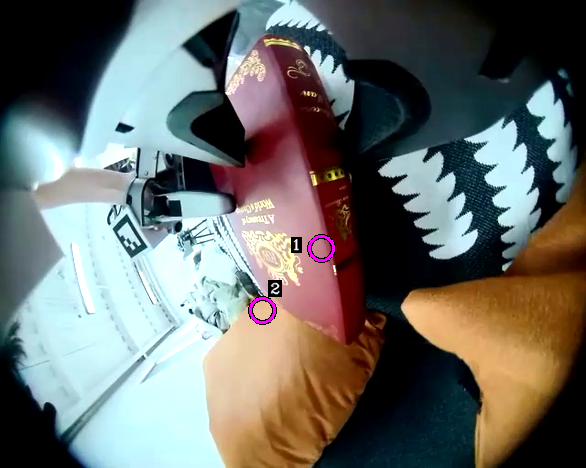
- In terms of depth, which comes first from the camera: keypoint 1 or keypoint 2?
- Keypoint 1
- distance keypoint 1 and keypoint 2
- About 0.424 m
